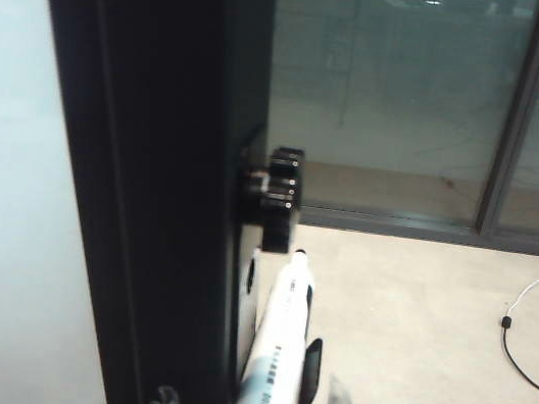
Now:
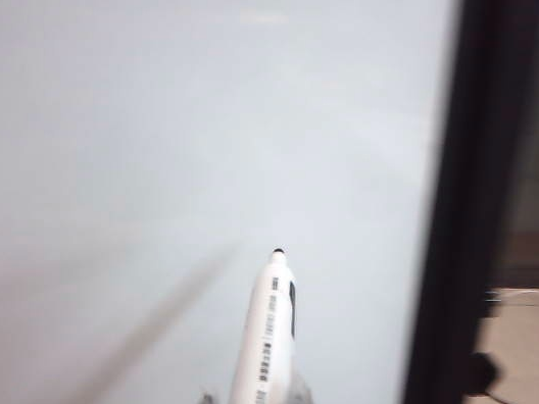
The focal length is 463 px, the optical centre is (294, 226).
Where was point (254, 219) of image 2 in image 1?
out of view
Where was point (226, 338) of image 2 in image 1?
out of view
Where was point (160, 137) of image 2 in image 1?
out of view
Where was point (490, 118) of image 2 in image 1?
out of view
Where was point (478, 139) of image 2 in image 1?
out of view
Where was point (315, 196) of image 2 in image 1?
out of view
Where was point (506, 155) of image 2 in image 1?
out of view
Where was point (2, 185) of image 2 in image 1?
out of view
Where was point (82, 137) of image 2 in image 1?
out of view
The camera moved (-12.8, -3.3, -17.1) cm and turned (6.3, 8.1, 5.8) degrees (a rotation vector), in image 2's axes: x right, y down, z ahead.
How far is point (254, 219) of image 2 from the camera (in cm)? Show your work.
In image 1: out of view, so can't triangulate
Estimated depth ~ 23.9 cm
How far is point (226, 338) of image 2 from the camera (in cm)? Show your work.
In image 1: out of view, so can't triangulate
Estimated depth ~ 26.5 cm
